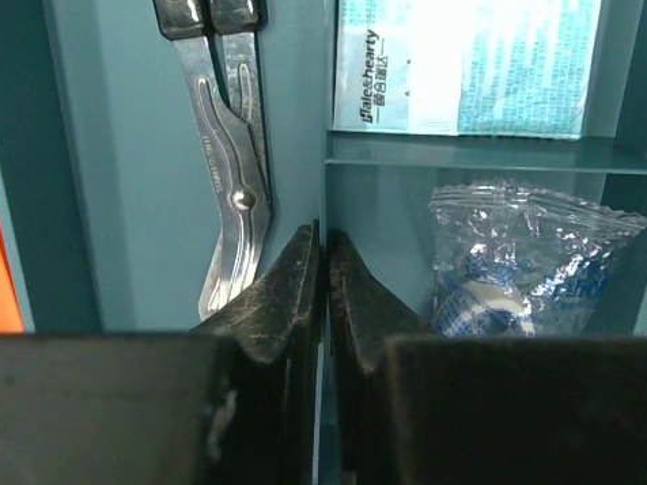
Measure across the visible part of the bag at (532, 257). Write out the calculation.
True span ≈ 4.4 cm
Endpoints: (435, 257), (617, 257)
Apparent span = 617 − 435 = 182 px
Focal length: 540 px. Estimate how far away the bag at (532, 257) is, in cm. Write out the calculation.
Distance = focal length × true span ÷ apparent span = 540 × 4.4 ÷ 182 = 13.1 cm
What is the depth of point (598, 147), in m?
0.13
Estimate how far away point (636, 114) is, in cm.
12.4
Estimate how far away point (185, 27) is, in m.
0.13
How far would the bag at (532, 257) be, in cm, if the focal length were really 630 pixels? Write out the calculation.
Distance = focal length × true span ÷ apparent span = 630 × 4.4 ÷ 182 = 15.2 cm
